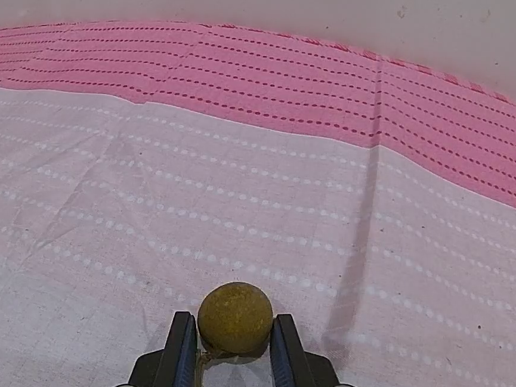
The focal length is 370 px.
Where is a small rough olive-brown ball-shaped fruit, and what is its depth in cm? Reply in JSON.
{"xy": [234, 320], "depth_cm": 11.2}
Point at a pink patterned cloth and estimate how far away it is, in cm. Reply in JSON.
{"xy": [293, 210], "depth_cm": 16.5}
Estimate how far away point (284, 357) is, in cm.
9.7
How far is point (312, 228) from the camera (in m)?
0.16
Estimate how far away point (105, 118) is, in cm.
21.2
